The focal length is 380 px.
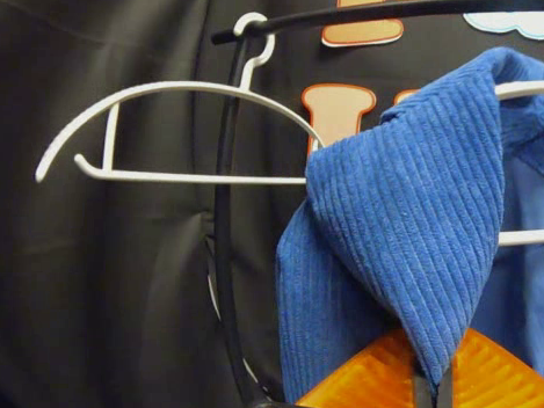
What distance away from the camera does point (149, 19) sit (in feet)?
2.112

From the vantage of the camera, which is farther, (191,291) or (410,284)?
(191,291)

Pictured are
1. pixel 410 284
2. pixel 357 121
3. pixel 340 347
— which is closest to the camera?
pixel 410 284

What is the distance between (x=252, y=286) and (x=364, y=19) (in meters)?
0.761

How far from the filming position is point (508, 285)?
0.169m

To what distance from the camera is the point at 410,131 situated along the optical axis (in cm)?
12.4

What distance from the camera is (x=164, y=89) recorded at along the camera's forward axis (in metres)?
0.287

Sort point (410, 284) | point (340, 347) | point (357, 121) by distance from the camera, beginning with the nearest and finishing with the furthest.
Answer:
point (410, 284), point (340, 347), point (357, 121)

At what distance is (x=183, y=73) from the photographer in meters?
0.769

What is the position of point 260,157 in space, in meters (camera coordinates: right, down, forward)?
(-0.027, -0.115, 0.827)

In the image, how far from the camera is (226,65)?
79.0 centimetres

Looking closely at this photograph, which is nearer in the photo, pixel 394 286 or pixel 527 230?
pixel 394 286

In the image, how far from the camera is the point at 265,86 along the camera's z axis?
2.526 feet

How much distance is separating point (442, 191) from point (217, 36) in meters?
0.355

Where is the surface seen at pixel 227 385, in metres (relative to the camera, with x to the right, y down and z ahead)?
(-0.169, 0.513, 0.845)

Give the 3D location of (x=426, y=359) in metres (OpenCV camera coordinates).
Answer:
(0.041, 0.058, 0.101)

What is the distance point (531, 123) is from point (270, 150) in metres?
0.686

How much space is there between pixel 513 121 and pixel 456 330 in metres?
0.124

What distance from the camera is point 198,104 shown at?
792mm

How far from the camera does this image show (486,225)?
11.0 centimetres

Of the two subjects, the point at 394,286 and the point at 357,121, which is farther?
the point at 357,121

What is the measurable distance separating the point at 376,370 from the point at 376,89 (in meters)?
0.674

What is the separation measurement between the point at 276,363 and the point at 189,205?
532 mm
